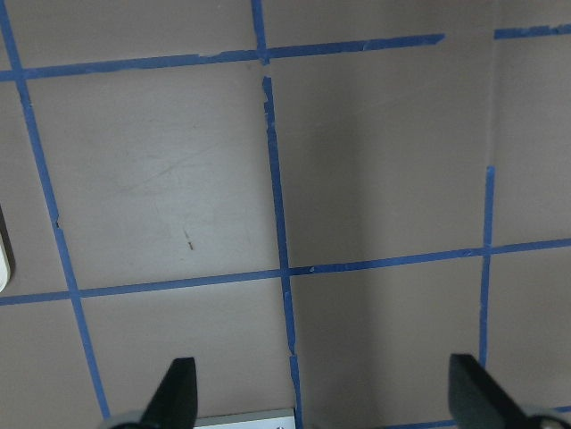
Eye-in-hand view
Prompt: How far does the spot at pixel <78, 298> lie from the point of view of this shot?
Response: Depth: 48.8 centimetres.

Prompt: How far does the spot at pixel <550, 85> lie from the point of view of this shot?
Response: Depth: 44.5 centimetres.

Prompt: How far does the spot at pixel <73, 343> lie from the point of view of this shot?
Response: Depth: 50.7 centimetres.

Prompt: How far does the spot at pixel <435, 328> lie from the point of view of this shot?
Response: Depth: 53.5 centimetres.

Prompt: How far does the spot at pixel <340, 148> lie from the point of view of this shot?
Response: Depth: 45.1 centimetres.

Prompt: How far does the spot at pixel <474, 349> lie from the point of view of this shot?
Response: Depth: 55.0 centimetres.

